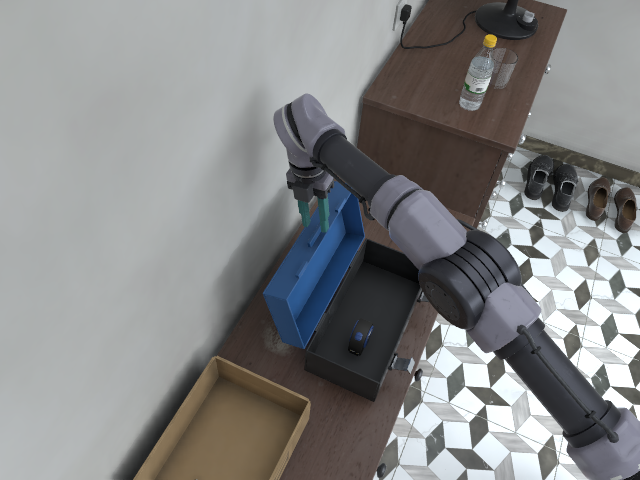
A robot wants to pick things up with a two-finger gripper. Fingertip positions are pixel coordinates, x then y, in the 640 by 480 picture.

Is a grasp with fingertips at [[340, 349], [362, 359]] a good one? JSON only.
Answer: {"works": false, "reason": "misses"}

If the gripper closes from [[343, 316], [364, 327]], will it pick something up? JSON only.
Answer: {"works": false, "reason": "finger_hits_object"}

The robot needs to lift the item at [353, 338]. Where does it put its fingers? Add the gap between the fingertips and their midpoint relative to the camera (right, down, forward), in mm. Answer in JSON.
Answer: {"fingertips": [[348, 330], [372, 341]], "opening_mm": 59, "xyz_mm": [92, 216, 1302]}

